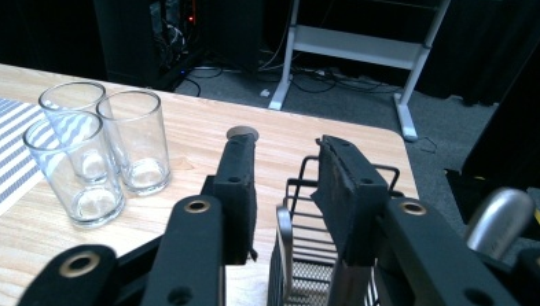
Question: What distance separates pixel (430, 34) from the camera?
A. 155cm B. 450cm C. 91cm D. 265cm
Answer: A

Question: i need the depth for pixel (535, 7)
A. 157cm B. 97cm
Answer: A

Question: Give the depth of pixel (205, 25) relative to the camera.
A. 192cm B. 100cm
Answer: A

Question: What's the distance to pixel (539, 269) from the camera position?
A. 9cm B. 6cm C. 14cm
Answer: B

